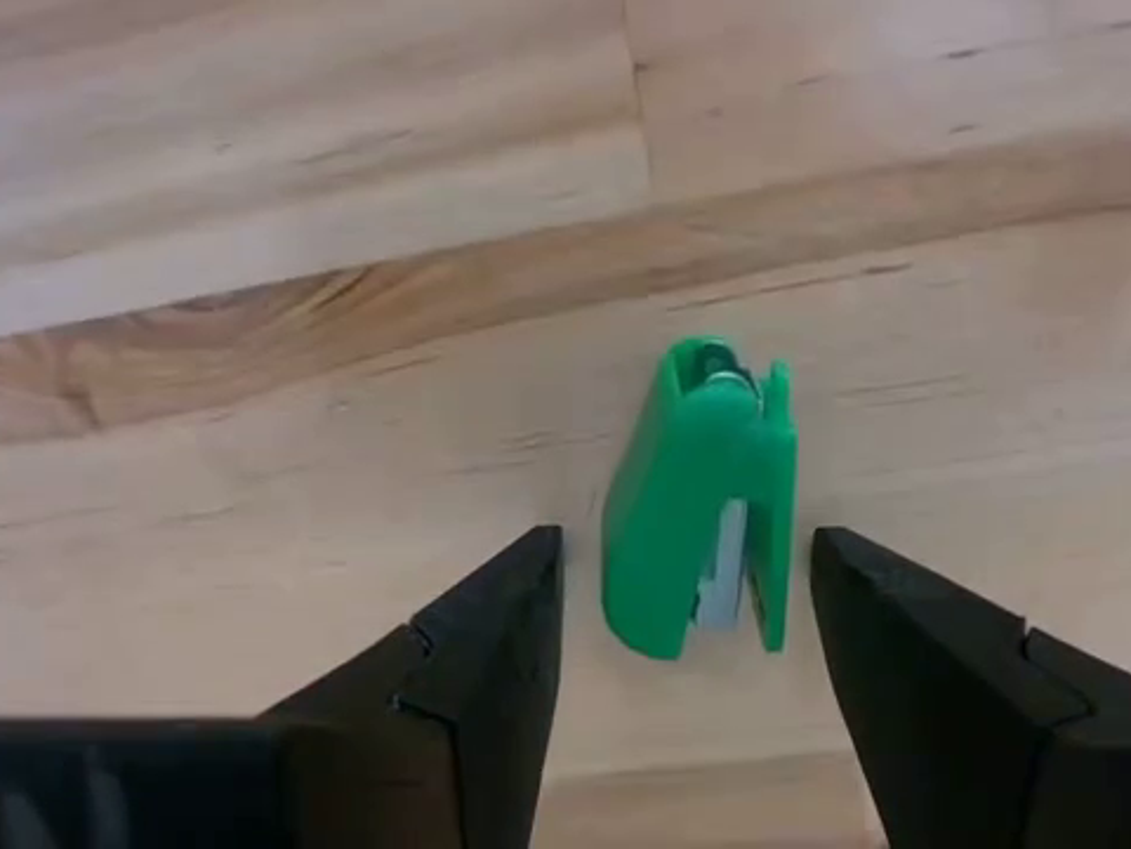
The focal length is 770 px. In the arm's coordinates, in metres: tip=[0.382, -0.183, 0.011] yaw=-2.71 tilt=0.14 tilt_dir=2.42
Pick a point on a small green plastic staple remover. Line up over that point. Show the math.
Small green plastic staple remover: at (696, 522)
Spot straight below the gripper: (686, 564)
Offset right in the image: about -0.002 m
Offset up in the image: about 0.017 m
Image right, in the arm's axes = (cos(yaw), sin(yaw)) = (cos(-2.71), sin(-2.71)) = (-0.908, -0.418)
Image up, in the arm's axes = (-sin(yaw), cos(yaw)) = (0.418, -0.908)
Move = offset right * image right + offset up * image up = -0.002 * (-0.908, -0.418) + 0.017 * (0.418, -0.908) = (0.009, -0.015) m
Goal = tip + move = (0.382, -0.183) + (0.009, -0.015) = (0.391, -0.198) m
Length of the move = sqrt(0.009^2 + (-0.015)^2) = 0.017 m
Lined up to begin with (within 0.02 m)? 0.017 < 0.02, so yes
